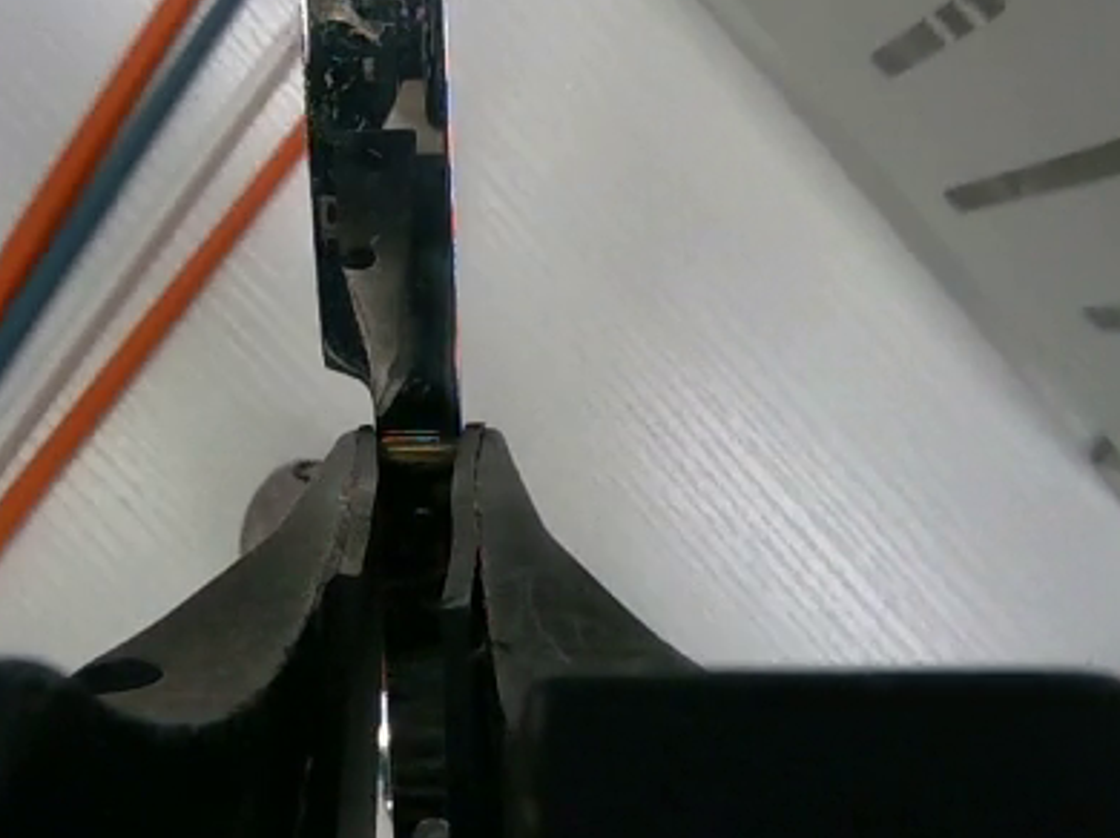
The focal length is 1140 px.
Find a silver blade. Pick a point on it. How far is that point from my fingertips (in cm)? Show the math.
Where the fingertips would meet: at (428, 453), depth ≈ 14.9 cm
Silver blade: at (377, 84), depth ≈ 12.9 cm
Forward = object depth - fingertip depth = 12.9 - 14.9 = -2.0 cm
Right of the fingertips ≈ -0.5 cm
Down from the fingertips ≈ -4.4 cm
Straight-line distance = √(forward² + right² + down²) = √((-2.0)² + (-0.5)² + (-4.4)²) = 4.9 cm
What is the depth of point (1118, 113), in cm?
16.4
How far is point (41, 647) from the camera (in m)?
0.263
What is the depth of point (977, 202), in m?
0.221
